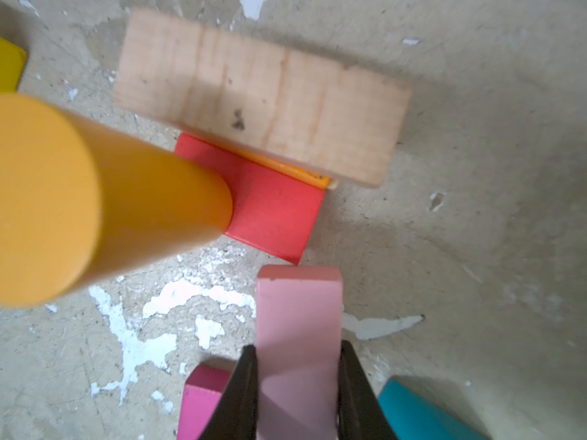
**Question:** How much extra depth does the surface at (102, 355) have over the surface at (299, 291)?
1: 0.525 m 2: 0.113 m 3: 0.053 m 4: 0.244 m
**Answer:** 3: 0.053 m

**Question:** The surface at (189, 402) is it farther from camera than the surface at (88, 375)?
1: No 2: Yes
**Answer:** 1: No

**Question:** From the camera's point of view, which is nearer: the surface at (436, 380) or the surface at (205, 77)?
1: the surface at (205, 77) 2: the surface at (436, 380)
**Answer:** 1: the surface at (205, 77)

